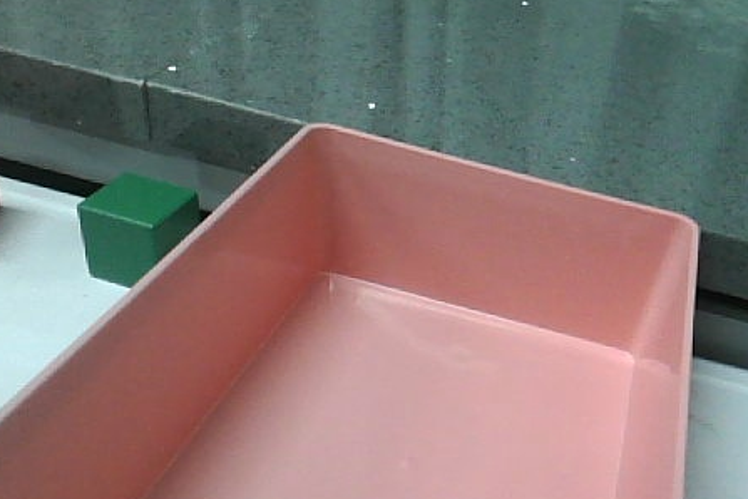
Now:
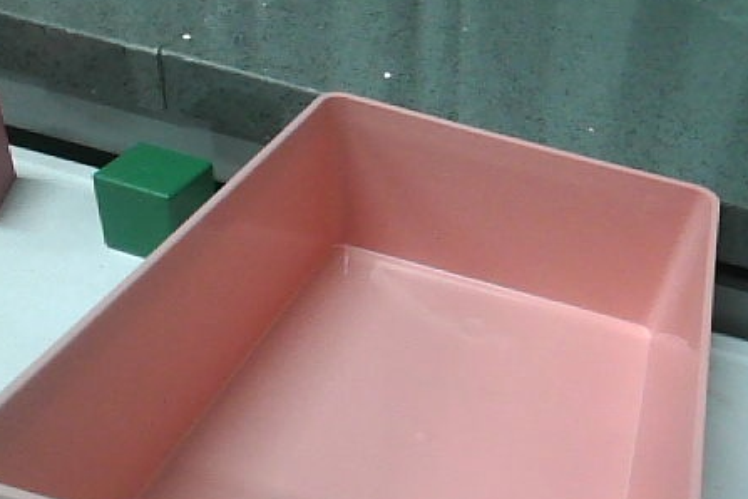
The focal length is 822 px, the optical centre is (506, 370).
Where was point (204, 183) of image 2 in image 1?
[190, 212]
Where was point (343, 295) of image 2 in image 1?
[328, 323]
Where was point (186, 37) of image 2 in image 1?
[172, 69]
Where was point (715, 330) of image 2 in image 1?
[696, 355]
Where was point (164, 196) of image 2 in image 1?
[149, 226]
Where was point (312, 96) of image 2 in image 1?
[297, 127]
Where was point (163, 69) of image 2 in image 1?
[148, 100]
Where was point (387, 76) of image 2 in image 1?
[371, 106]
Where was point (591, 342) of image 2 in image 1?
[575, 368]
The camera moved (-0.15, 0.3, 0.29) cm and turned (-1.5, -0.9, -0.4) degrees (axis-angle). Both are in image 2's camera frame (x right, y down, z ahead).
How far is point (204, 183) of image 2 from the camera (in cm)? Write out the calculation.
Same point in image 1: (190, 212)
Lens distortion: small
Corrected for the turn = (190, 212) rotated by (1.5, 0.9, 0.4) degrees = (204, 188)
Shift in y = 188 - 183 = 5 px, too small to triangulate
Depth ~ 51.1 cm
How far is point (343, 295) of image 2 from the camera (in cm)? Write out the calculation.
Same point in image 1: (328, 323)
Lens distortion: small
Corrected for the turn = (328, 323) rotated by (1.5, 0.9, 0.4) degrees = (342, 300)
Shift in y = 300 - 295 = 5 px, too small to triangulate
Depth ~ 51.0 cm
